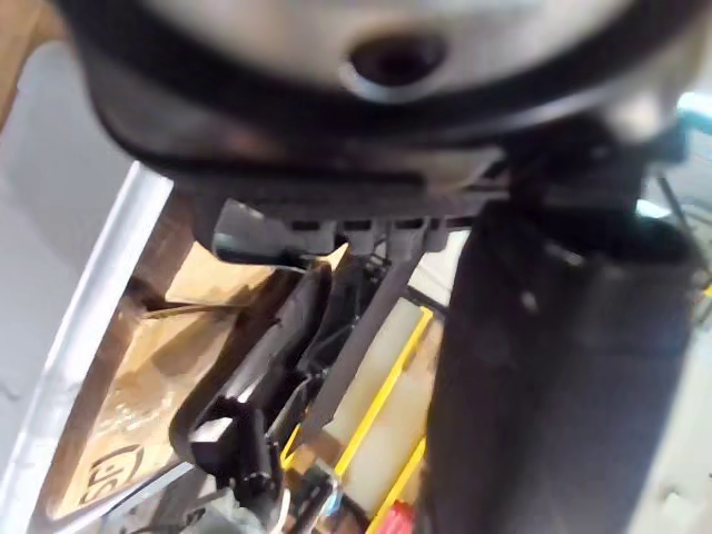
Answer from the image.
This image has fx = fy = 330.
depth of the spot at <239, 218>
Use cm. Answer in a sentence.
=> Its depth is about 30.4 cm.
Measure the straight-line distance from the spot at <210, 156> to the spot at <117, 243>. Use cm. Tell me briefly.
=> Looks like 28.8 cm.
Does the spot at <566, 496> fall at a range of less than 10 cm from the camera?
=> Yes.
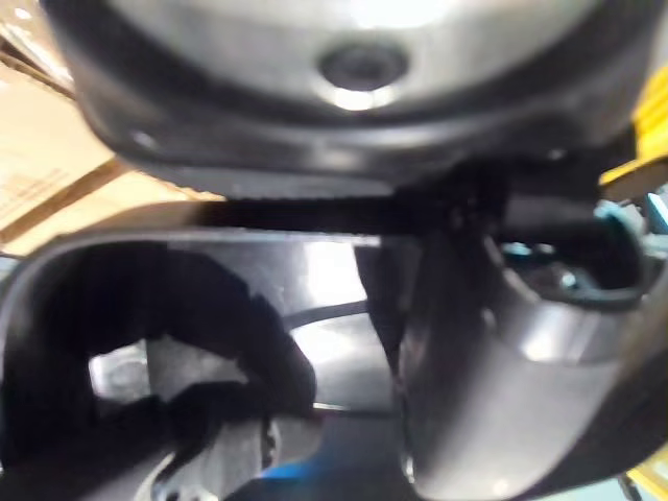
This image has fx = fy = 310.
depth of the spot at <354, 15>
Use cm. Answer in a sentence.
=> Its depth is about 7.2 cm.
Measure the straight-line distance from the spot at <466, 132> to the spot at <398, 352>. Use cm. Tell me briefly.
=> Looks like 7.0 cm.
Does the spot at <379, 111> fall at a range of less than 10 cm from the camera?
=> Yes.
